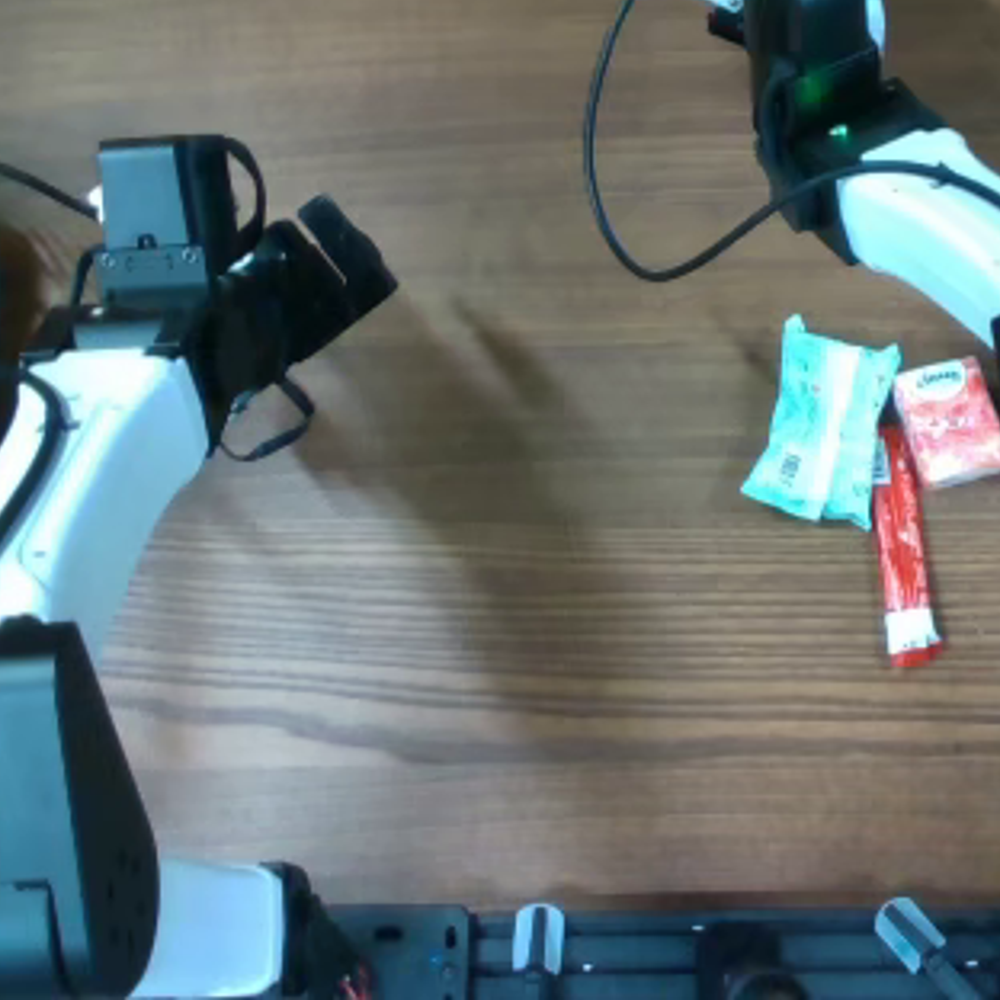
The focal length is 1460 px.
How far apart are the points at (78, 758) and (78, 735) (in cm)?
0.7
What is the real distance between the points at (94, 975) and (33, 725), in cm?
8.0
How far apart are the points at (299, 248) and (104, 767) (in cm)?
38.6
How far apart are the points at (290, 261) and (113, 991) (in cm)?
42.9
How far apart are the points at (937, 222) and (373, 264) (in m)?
0.323
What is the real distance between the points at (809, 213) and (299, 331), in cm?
28.2
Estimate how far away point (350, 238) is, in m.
0.804
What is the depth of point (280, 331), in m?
0.762
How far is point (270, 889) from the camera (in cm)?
67.8
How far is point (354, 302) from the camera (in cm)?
79.7
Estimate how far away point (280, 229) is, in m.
0.785
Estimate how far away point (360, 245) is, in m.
0.804
